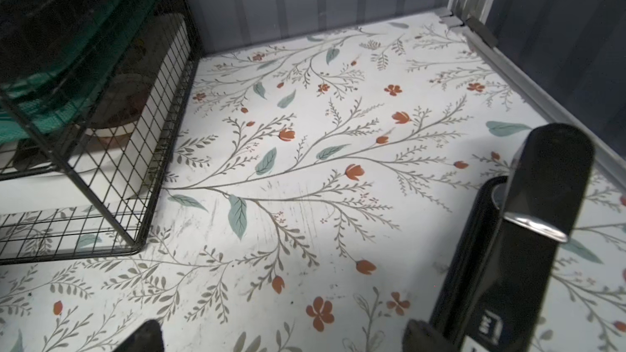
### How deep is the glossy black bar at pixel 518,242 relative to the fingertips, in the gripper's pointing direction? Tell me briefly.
1.7 inches.

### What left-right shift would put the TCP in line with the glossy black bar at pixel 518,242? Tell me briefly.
Just about 4.3 inches right.

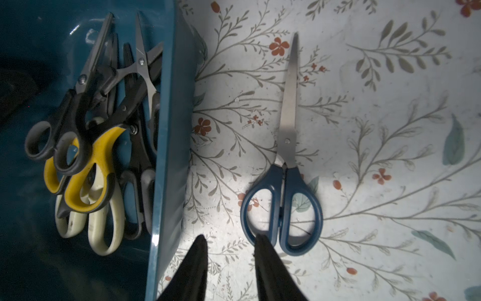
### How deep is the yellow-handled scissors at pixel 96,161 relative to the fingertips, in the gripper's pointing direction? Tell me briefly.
2.7 inches.

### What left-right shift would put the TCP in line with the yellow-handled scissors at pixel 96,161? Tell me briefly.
Just about 4.9 inches left.

